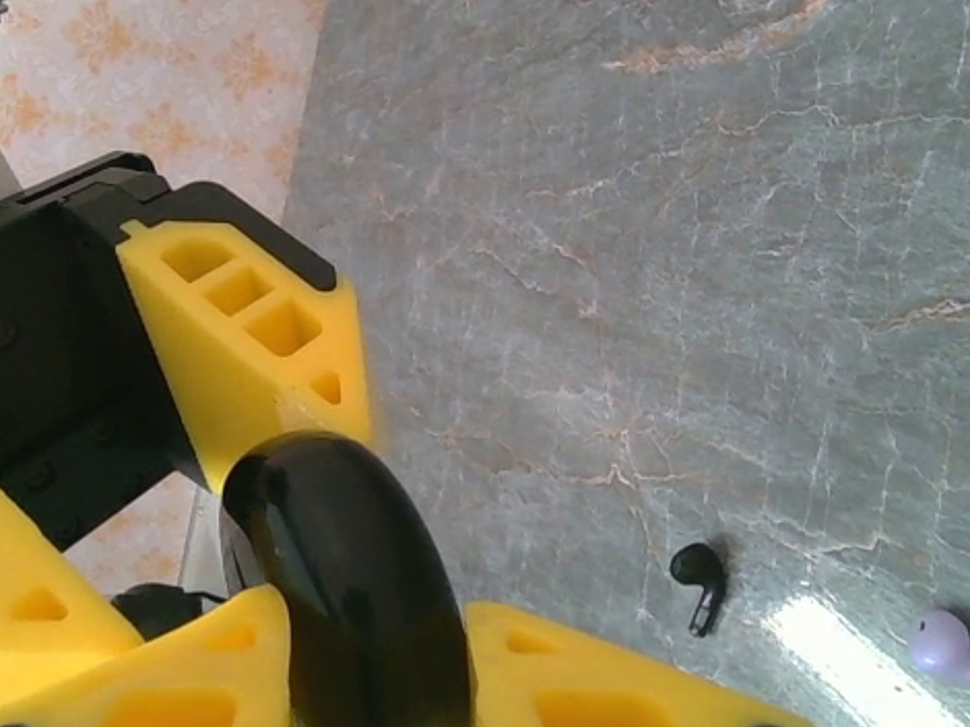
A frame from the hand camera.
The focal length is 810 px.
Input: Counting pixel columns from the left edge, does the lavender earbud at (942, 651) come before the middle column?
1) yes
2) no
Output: 2
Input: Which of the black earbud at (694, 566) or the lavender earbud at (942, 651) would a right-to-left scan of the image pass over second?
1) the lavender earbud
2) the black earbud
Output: 2
